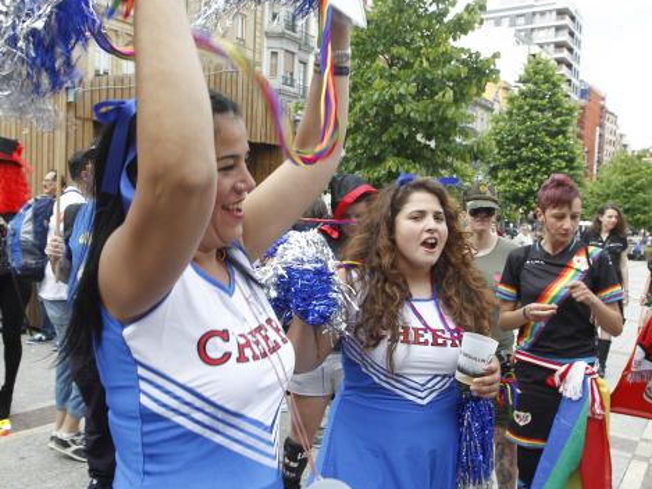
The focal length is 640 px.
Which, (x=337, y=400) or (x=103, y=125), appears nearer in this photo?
(x=103, y=125)

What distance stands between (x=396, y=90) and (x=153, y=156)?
45.6 feet

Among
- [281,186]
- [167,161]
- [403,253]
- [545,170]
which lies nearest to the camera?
[167,161]

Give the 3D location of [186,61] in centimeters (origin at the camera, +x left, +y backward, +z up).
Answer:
(21, -94, 27)

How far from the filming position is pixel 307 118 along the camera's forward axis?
169 cm

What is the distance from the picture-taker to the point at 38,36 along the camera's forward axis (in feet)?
3.19

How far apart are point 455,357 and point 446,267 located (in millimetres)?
390

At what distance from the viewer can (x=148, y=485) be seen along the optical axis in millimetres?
1198

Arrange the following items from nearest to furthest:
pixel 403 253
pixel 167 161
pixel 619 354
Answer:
1. pixel 167 161
2. pixel 403 253
3. pixel 619 354

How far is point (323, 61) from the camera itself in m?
1.49

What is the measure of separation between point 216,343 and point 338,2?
81 cm

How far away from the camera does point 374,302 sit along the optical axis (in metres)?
2.41

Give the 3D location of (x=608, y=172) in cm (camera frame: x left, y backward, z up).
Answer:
(-2181, -5248, 558)

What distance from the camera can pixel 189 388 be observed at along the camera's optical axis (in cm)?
120

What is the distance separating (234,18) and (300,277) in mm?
944

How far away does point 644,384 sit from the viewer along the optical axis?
11.3ft

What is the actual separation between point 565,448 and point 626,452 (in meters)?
2.61

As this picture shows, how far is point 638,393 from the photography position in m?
3.46

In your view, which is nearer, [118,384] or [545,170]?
[118,384]

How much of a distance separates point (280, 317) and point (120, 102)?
1.06 metres

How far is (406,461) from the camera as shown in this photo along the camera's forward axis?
2300 millimetres

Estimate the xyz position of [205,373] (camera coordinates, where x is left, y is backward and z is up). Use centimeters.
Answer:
(23, -122, -25)

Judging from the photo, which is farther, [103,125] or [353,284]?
[353,284]
